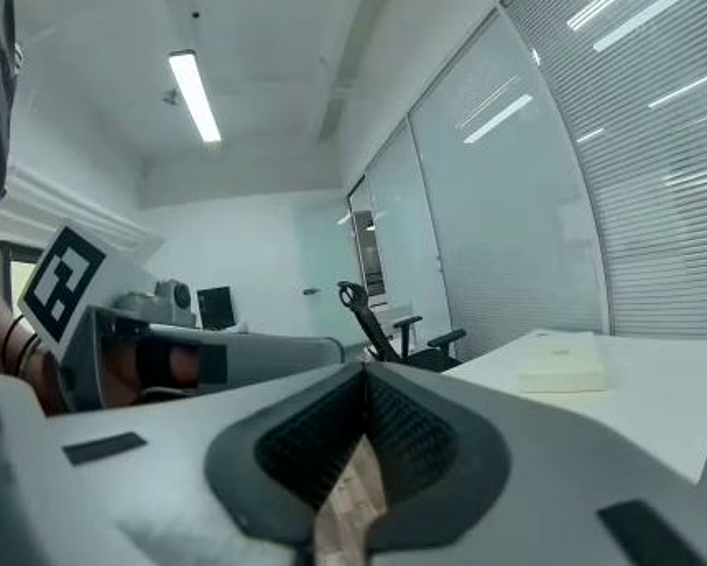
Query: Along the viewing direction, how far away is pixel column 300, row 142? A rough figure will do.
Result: roughly 3.45 metres
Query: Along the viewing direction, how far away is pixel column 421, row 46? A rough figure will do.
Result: roughly 1.24 metres
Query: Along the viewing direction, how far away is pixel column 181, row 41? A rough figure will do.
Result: roughly 1.32 metres
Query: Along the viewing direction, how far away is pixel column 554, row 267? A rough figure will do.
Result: roughly 0.90 metres
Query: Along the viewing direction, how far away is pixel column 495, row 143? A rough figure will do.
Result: roughly 1.02 metres
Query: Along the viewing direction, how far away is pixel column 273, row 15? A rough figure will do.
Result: roughly 1.36 metres
